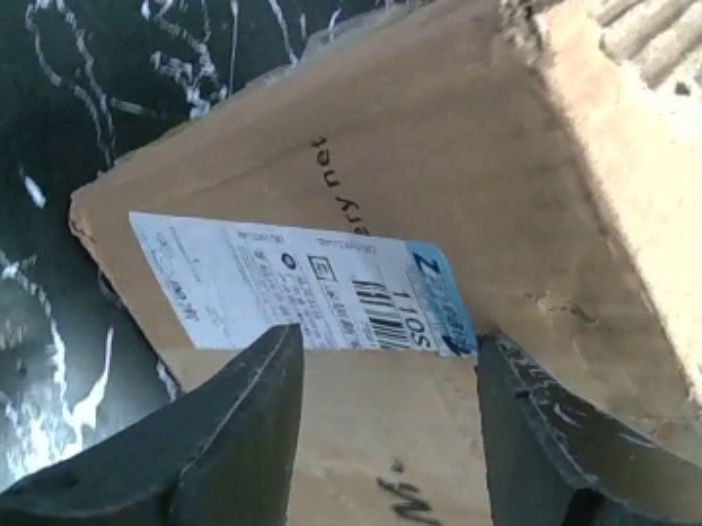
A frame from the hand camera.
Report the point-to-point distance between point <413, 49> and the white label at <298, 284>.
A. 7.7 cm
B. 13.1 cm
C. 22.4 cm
A
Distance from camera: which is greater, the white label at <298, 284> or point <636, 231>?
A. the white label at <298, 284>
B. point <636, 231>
A
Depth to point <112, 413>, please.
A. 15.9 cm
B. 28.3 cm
B
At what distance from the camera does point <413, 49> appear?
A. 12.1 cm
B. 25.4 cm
A
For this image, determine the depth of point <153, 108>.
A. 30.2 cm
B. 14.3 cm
A
